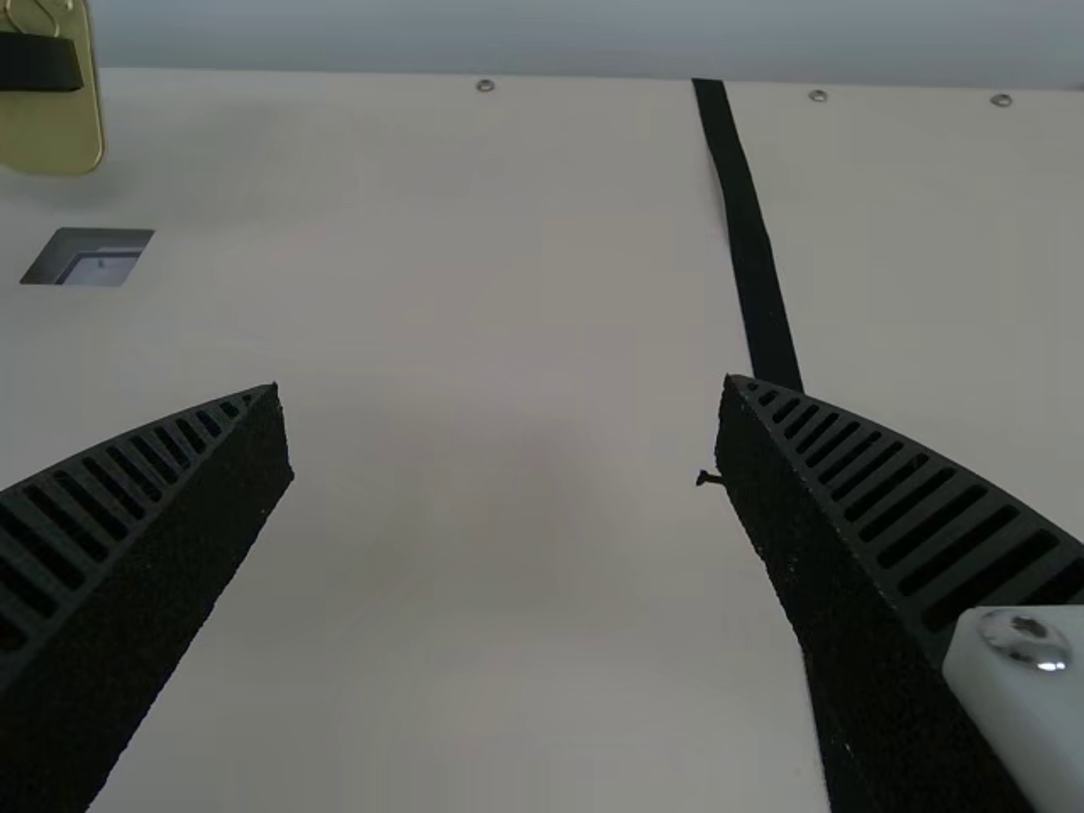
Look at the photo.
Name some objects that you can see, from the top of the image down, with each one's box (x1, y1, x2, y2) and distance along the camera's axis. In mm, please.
black strap: [0, 32, 83, 93]; 308 mm
black strap: [693, 80, 803, 391]; 359 mm

